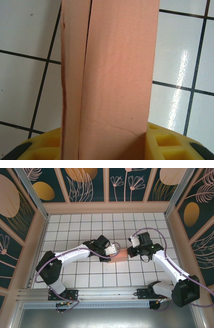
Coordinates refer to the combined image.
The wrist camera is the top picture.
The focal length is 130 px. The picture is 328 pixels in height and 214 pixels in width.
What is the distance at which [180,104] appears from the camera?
0.170 metres

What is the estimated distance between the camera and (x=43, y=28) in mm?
191

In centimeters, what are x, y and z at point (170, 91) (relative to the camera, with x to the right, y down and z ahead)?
(8.3, 1.4, 17.2)

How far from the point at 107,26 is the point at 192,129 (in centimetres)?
17.2

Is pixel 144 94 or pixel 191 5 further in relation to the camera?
pixel 191 5

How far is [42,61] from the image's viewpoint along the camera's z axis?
18.7 cm

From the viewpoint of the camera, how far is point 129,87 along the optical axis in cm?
7.1

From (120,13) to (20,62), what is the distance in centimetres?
17.8

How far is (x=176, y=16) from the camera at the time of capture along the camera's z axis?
0.179 metres

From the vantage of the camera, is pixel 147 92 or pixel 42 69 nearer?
pixel 147 92

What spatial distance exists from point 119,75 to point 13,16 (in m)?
0.213

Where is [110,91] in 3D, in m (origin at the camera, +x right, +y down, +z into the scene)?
(0.002, 0.006, 0.070)

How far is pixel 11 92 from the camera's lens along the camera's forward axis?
0.187 m

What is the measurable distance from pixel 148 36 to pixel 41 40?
0.169 m

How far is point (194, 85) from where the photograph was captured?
171 millimetres

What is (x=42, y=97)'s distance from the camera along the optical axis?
0.603 feet
